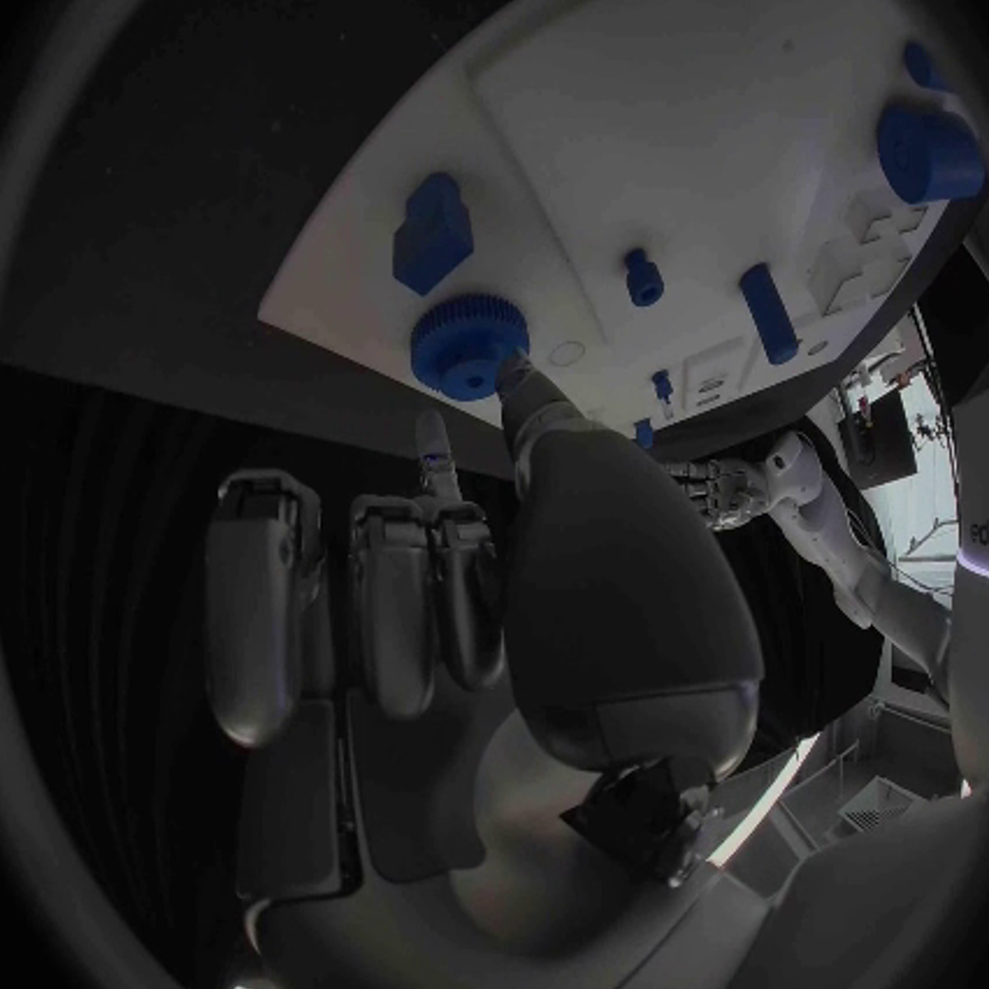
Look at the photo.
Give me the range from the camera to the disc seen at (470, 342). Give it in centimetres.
Somewhere near 13.3 cm.
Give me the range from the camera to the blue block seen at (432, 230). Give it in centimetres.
Somewhere near 7.1 cm.
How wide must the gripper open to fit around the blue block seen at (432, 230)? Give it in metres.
Something like 0.026 m.
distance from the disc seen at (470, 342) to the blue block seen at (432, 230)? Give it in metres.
I'd say 0.062 m.
